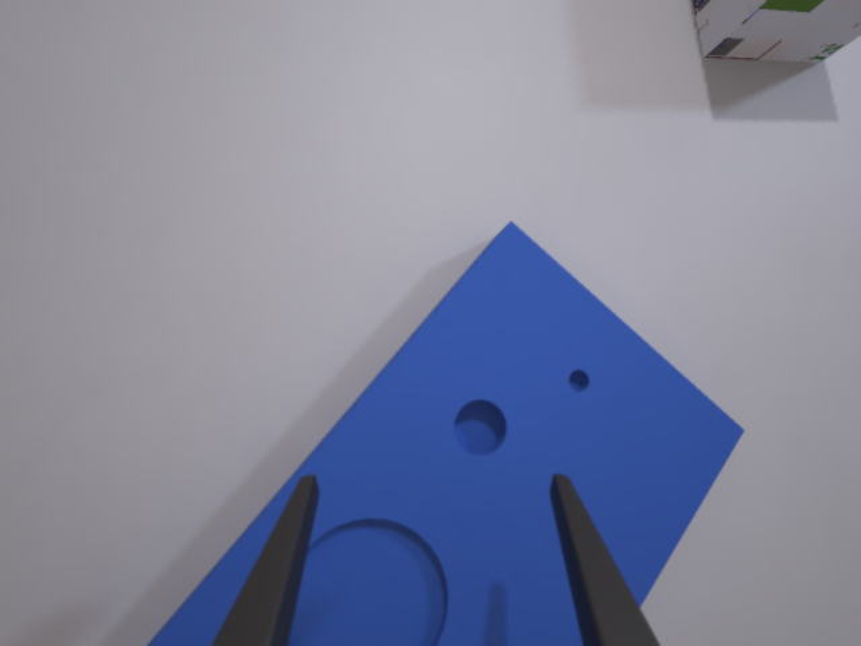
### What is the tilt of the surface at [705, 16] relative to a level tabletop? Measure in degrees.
90 deg

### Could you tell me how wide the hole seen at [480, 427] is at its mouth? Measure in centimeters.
1.7 centimeters

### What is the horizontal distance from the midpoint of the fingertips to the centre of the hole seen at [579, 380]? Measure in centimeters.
6.0 centimeters

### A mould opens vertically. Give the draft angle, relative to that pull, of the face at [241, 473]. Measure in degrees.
90 deg

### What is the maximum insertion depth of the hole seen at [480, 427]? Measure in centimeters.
0.7 centimeters

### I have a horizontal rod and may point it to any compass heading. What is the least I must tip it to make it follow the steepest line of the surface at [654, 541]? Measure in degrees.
0 deg

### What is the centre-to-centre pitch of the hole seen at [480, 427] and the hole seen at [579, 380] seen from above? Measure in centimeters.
3.7 centimeters

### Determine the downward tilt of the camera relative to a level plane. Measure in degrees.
76 deg

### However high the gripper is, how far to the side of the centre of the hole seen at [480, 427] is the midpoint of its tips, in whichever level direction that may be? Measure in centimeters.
2.3 centimeters

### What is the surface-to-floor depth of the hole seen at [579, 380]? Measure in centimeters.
0.4 centimeters

